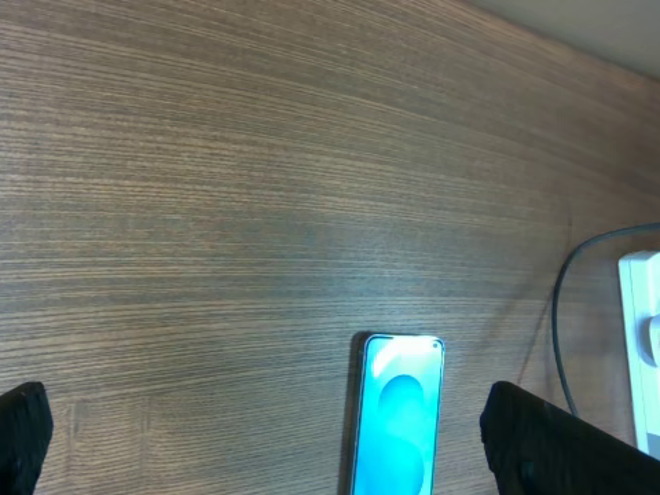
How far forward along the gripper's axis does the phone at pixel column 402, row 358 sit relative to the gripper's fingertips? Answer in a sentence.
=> The remaining forward travel before the fingers are even with the phone at pixel column 402, row 358 is 17.1 centimeters.
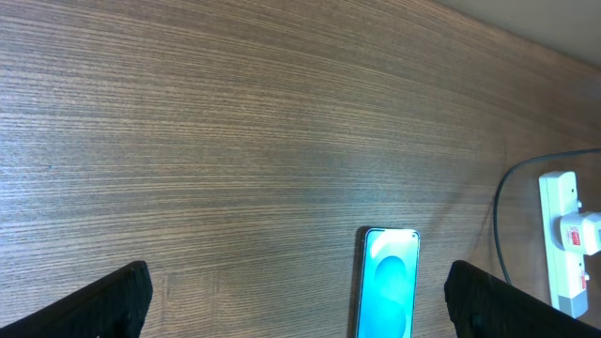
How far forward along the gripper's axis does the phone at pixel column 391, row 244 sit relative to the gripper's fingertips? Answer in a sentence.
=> The remaining forward travel before the fingers are even with the phone at pixel column 391, row 244 is 17.1 centimeters.
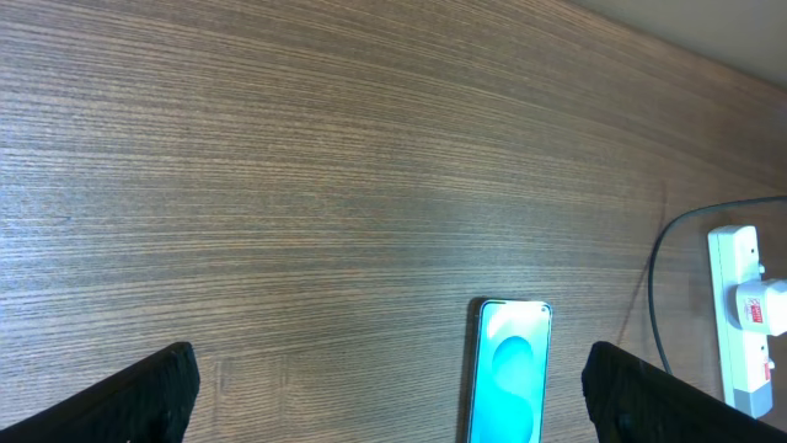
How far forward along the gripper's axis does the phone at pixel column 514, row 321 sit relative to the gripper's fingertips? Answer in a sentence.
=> The remaining forward travel before the fingers are even with the phone at pixel column 514, row 321 is 17.1 centimeters.
